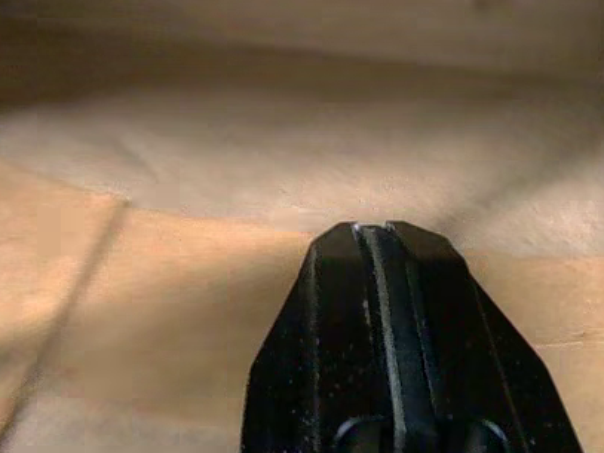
point column 380, row 248 depth (from camera): 0.079 m
est. distance point column 394, row 282 to point column 74, row 278: 0.060 m
shallower of point column 402, row 262 and point column 74, row 278: point column 402, row 262
point column 394, row 282 camera distance: 0.073 m
